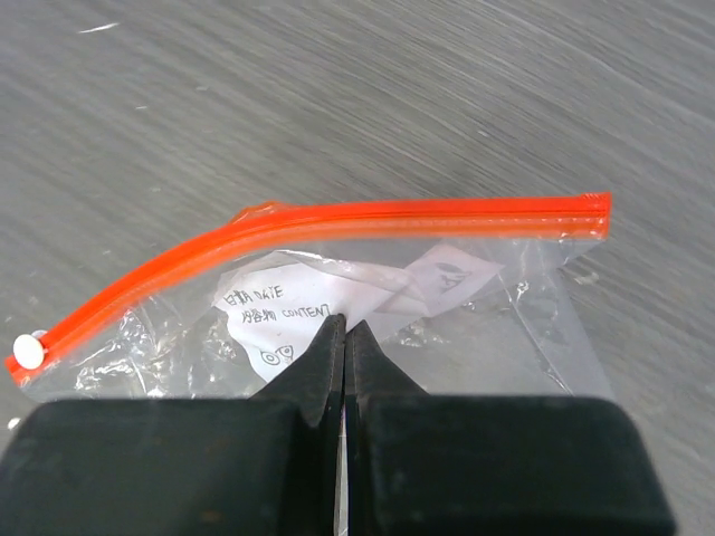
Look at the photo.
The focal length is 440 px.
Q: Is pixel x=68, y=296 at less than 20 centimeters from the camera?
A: nope
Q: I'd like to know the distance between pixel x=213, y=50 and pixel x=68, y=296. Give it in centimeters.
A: approx. 18.6 centimeters
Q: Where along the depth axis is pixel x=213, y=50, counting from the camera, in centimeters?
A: approx. 27.3 centimeters
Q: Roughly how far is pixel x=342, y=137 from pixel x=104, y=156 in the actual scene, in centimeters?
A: approx. 15.7 centimeters
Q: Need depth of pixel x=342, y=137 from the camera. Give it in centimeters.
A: approx. 26.4 centimeters
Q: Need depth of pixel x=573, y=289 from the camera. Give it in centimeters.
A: approx. 24.8 centimeters
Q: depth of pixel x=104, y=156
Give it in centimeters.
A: approx. 28.4 centimeters
